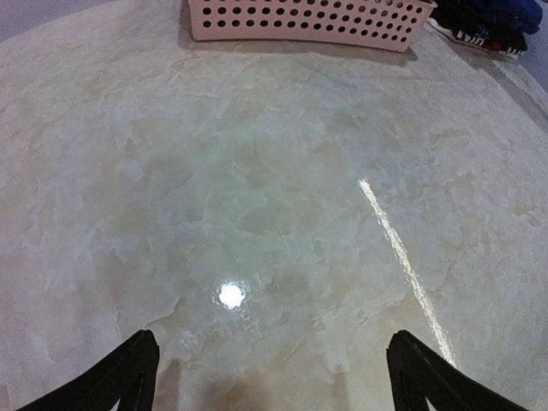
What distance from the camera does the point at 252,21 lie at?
0.262 meters

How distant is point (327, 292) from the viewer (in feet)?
0.555

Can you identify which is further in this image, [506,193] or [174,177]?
[506,193]

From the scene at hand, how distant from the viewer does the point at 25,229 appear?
0.157 m

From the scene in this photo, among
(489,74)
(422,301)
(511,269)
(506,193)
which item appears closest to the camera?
(422,301)

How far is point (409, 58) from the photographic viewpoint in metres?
0.324

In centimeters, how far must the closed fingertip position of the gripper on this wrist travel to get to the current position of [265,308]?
6.8

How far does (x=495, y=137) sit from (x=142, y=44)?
1.387 ft

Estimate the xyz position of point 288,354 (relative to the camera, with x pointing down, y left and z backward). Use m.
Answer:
(0.086, -0.010, -0.148)

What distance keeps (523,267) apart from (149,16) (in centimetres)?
50.1

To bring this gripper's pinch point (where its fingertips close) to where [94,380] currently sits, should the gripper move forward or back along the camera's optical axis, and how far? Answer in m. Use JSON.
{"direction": "back", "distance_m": 0.035}

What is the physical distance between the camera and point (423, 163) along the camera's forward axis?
232 mm

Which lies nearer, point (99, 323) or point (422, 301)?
point (99, 323)

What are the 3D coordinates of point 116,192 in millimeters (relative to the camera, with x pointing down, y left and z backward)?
(-6, 107, -181)

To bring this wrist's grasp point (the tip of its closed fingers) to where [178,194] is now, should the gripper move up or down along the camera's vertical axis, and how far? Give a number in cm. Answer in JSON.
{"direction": "up", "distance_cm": 5.7}

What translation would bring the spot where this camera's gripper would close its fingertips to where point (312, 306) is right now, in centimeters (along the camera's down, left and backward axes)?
(0.9, -2.3, -7.1)

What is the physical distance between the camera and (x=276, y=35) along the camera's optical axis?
283 mm

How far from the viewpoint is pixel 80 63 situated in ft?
0.800

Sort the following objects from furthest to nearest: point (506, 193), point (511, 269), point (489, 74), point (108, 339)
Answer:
point (489, 74), point (506, 193), point (511, 269), point (108, 339)

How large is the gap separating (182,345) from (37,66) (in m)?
0.341

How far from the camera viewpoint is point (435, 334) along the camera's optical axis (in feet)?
0.530

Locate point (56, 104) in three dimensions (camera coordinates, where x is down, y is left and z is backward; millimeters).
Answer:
(-91, 202, -213)

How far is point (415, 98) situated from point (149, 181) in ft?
0.905

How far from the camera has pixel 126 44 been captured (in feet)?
0.869

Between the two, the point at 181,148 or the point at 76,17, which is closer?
the point at 181,148

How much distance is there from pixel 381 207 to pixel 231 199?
10.8cm

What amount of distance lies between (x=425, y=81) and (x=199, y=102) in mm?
267
